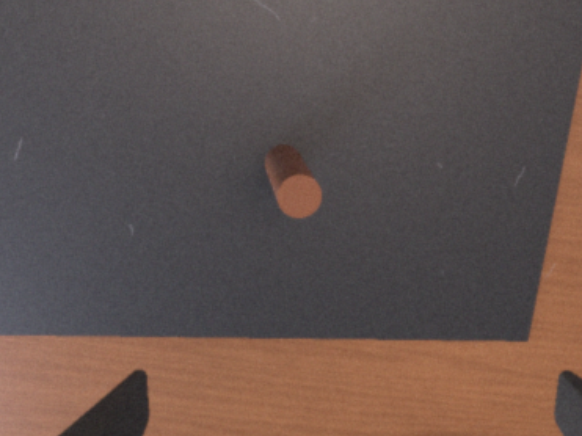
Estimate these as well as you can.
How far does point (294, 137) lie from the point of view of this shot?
About 38.5 centimetres.
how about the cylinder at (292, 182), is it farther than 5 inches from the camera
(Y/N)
Y.
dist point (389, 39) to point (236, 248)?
About 13.6 centimetres.
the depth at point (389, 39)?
About 37.6 centimetres.
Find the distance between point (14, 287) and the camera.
About 39.1 centimetres.
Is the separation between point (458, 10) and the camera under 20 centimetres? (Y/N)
N.
